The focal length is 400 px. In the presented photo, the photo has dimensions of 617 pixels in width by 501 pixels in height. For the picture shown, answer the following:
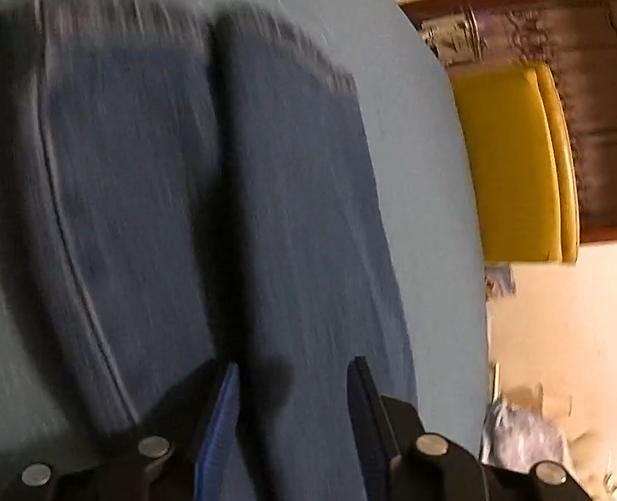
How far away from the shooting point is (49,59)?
6.8 centimetres

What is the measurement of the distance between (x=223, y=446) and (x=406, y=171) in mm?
306

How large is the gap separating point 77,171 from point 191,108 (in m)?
0.047

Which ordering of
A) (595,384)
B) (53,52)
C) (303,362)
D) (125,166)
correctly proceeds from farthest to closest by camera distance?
1. (595,384)
2. (303,362)
3. (125,166)
4. (53,52)

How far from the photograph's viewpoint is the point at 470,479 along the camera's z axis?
6.1cm

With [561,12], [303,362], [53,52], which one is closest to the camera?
[53,52]

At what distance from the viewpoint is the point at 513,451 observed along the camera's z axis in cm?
125.6

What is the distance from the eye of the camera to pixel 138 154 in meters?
0.094

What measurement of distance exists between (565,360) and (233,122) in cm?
268.3

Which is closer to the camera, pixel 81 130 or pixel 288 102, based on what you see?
pixel 81 130

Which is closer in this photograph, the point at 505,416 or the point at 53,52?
the point at 53,52

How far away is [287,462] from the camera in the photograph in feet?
0.413

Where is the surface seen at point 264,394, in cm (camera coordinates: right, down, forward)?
(-1.4, 4.6, 12.2)

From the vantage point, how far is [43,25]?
65mm

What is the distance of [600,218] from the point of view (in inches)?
114.61

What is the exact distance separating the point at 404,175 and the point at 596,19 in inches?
155.75

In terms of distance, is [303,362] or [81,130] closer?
[81,130]

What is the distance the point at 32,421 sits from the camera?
2.46 inches

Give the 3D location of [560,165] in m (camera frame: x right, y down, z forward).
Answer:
(1.005, -0.352, 1.343)

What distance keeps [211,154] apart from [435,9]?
8.567 ft

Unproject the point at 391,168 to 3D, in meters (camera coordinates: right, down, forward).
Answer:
(0.064, -0.064, 0.303)

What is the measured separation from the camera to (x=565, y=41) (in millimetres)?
2727

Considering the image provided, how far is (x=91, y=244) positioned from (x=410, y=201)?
31.2 cm
